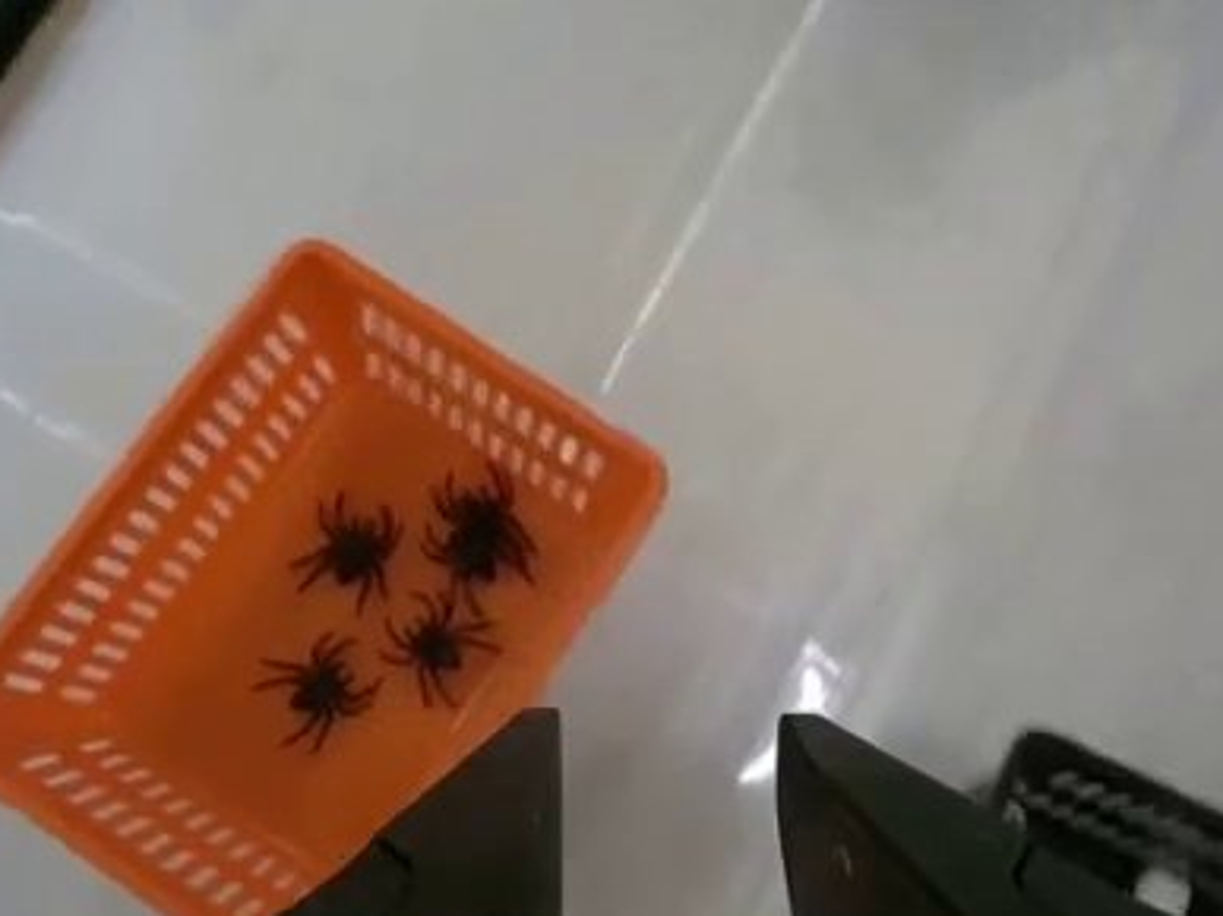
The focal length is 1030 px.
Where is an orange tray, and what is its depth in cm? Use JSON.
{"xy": [131, 633], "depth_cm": 28.0}
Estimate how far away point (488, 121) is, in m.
0.323
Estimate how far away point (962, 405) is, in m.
0.315
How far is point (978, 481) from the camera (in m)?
0.311
